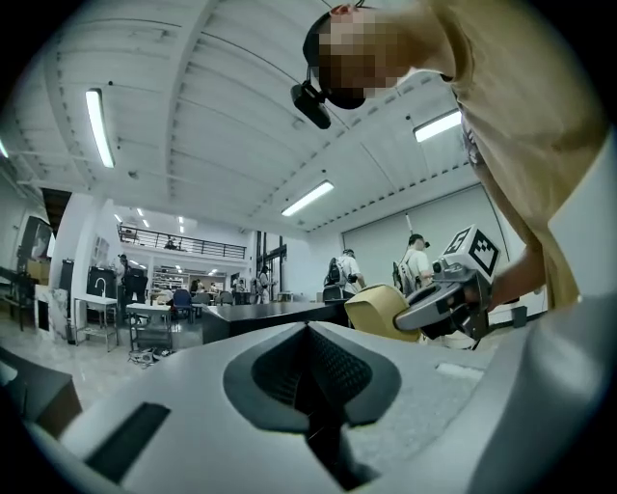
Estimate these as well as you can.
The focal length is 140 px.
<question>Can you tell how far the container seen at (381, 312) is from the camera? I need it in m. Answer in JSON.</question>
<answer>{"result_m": 0.20}</answer>
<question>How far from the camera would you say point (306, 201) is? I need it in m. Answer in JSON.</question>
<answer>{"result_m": 2.40}</answer>
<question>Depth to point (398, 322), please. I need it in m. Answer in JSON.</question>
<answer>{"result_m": 0.18}</answer>
